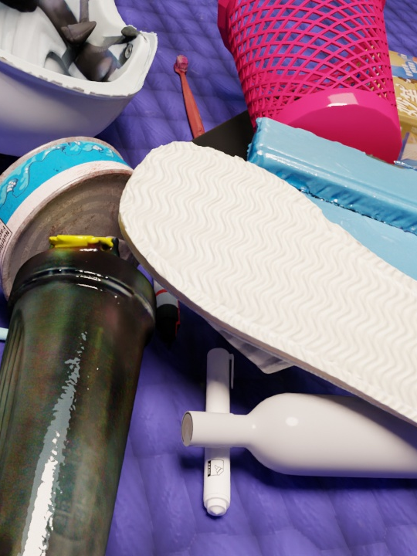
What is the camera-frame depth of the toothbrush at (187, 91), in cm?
84.7
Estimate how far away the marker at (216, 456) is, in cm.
47.8
